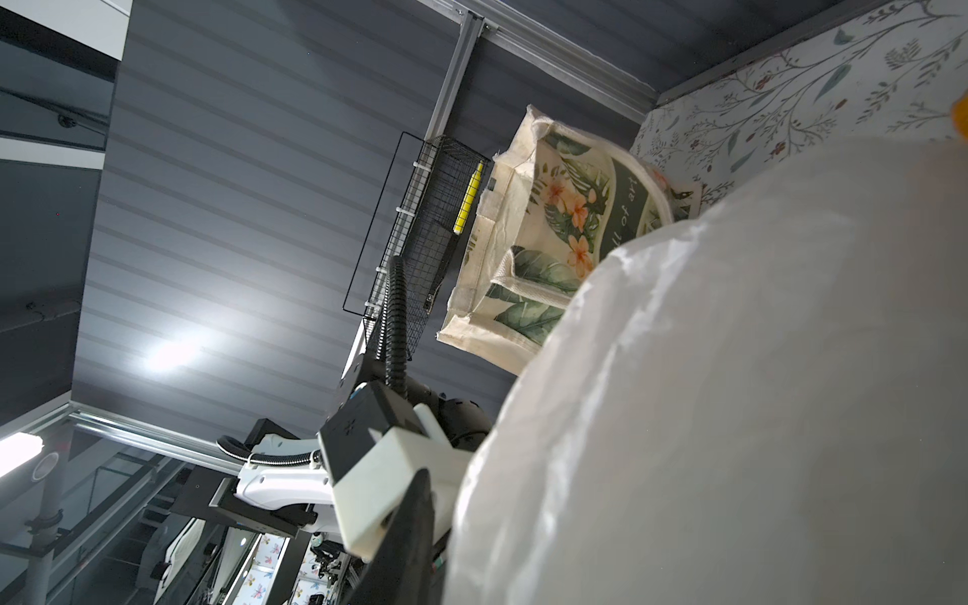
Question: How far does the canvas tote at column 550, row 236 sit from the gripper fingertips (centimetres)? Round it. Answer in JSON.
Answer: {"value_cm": 26}

